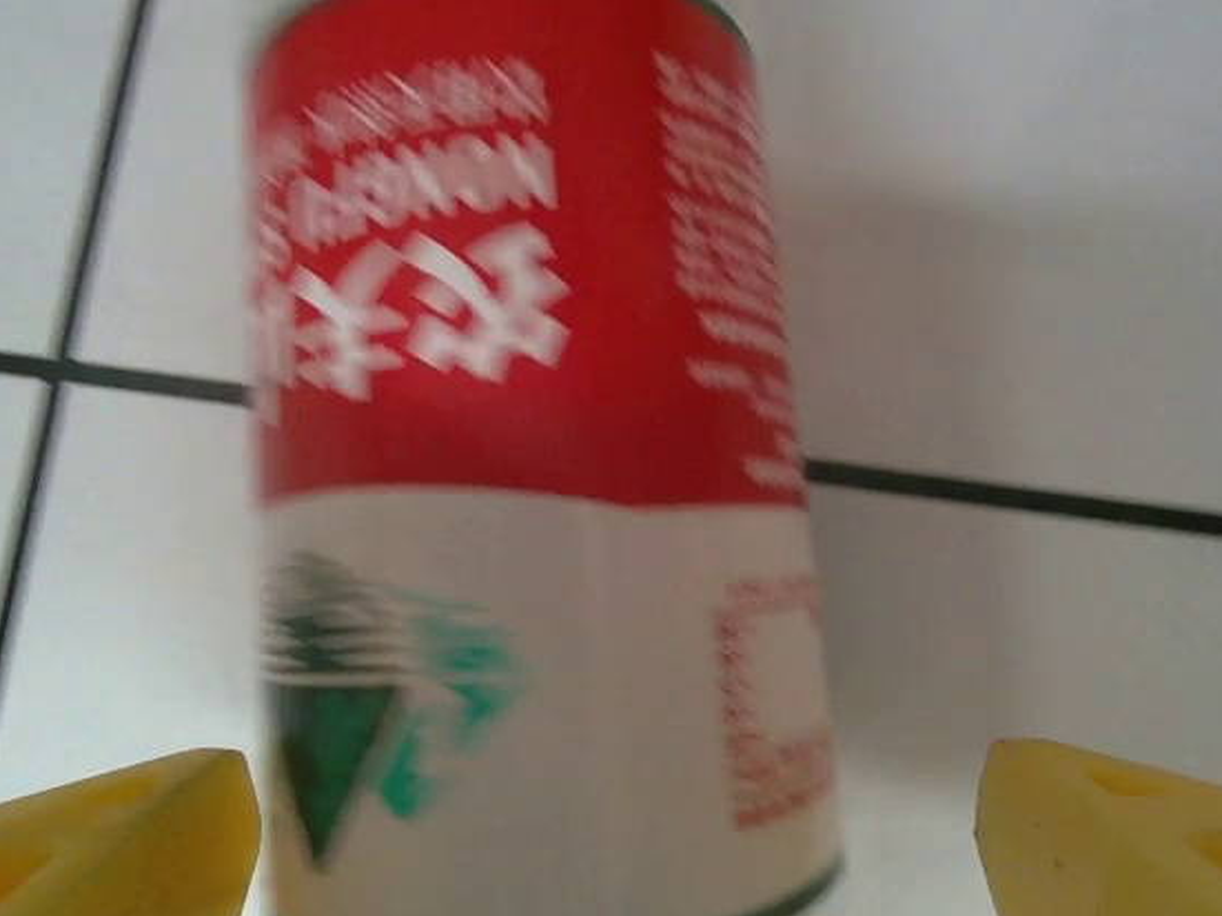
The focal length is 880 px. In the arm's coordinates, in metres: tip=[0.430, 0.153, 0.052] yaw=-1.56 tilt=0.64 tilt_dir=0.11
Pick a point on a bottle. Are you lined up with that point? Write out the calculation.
Bottle: at (548, 748)
Where the gripper would land, going straight down: (615, 791)
Offset right in the picture ~ -0.004 m
Offset up in the picture ~ 0.007 m
Picture right, in the arm's axes = (cos(yaw), sin(yaw)) = (cos(-1.56), sin(-1.56)) = (0.011, -1.000)
Picture up, in the arm's axes = (-sin(yaw), cos(yaw)) = (1.000, 0.011)
Move = offset right * picture right + offset up * picture up = -0.004 * (0.011, -1.000) + 0.007 * (1.000, 0.011) = (0.007, 0.004) m
Goal = tip + move = (0.430, 0.153) + (0.007, 0.004) = (0.437, 0.157) m
Distance to move = sqrt(0.007**2 + 0.004**2) = 0.008 m
Lined up (within 0.02 m)? 0.008 < 0.02, so yes
